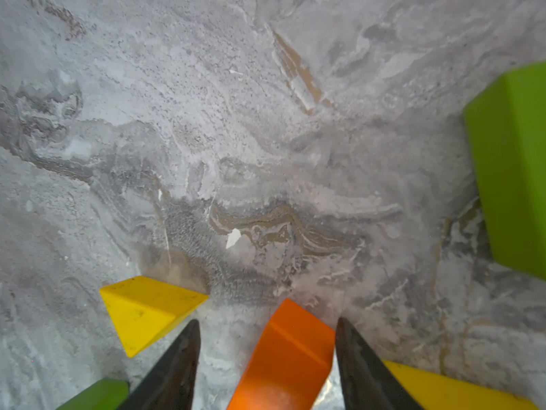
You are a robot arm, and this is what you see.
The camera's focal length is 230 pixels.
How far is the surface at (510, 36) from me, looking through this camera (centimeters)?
roughly 9.4 cm
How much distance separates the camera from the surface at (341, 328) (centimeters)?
roughly 10.5 cm
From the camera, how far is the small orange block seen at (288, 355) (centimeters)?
roughly 8.9 cm
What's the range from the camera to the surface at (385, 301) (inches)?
roughly 4.2 in
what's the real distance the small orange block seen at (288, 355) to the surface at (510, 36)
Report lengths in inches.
roughly 5.9 in
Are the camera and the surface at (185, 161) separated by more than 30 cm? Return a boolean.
false
